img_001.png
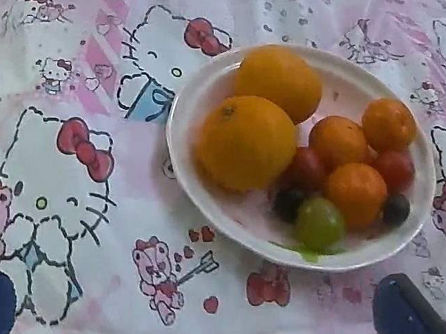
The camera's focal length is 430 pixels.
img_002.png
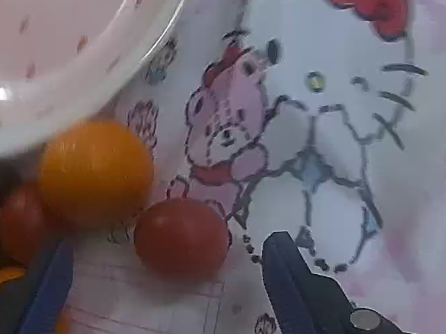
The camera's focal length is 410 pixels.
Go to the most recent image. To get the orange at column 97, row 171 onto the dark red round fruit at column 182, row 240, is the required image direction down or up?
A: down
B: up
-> A
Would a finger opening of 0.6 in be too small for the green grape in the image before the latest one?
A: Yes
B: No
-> A
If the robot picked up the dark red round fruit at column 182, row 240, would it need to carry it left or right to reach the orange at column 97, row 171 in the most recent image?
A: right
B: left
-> B
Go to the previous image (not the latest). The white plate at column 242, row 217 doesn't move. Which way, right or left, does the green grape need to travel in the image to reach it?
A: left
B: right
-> A
